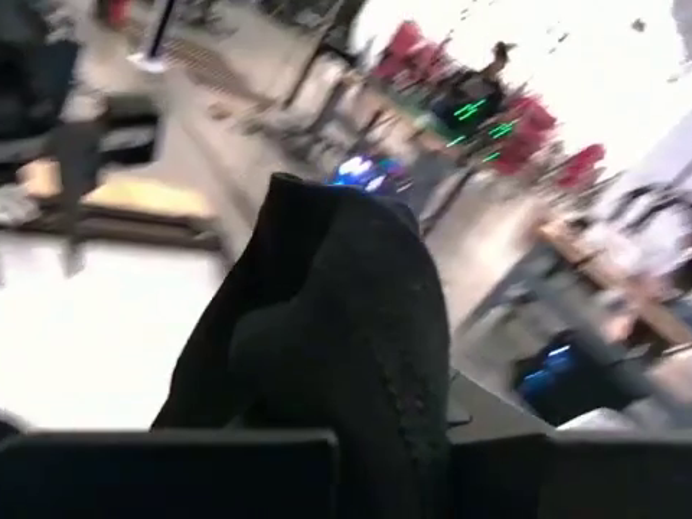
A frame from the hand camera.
Q: Quick one: the surface at 140,229 or the surface at 385,340, which is farther out from the camera?
A: the surface at 140,229
Q: Work out which of the surface at 361,296 and the surface at 149,225 is closer to the camera.
A: the surface at 361,296
Q: Depth to the surface at 525,391, please.
A: about 267.7 cm
Q: If I'm looking through this camera, how far away is the surface at 549,270?
A: about 290.1 cm
Q: Tell me the distance from the camera to the surface at 283,415.
A: about 6.1 cm
Q: How far apart, point to point, are the surface at 283,415 and the surface at 149,225?
A: about 70.9 cm
